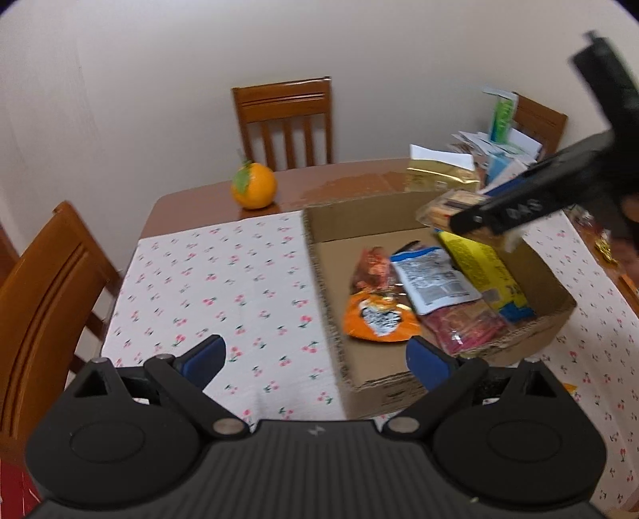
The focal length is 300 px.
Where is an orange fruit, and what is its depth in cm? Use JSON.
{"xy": [254, 186], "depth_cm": 45.7}
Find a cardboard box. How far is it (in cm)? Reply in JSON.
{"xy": [336, 249], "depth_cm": 38.7}
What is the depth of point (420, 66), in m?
1.01
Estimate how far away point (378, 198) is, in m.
0.38
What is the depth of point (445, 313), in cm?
26.8
